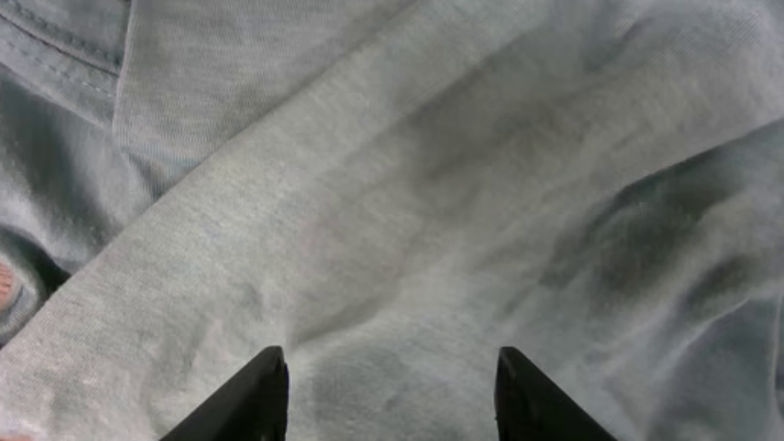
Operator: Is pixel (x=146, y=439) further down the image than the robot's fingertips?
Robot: yes
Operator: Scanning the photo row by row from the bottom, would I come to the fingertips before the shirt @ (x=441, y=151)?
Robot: yes
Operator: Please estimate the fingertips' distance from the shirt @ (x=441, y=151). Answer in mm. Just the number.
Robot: 55
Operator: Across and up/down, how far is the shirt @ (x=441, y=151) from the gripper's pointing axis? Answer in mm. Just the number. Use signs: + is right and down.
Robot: (12, -28)
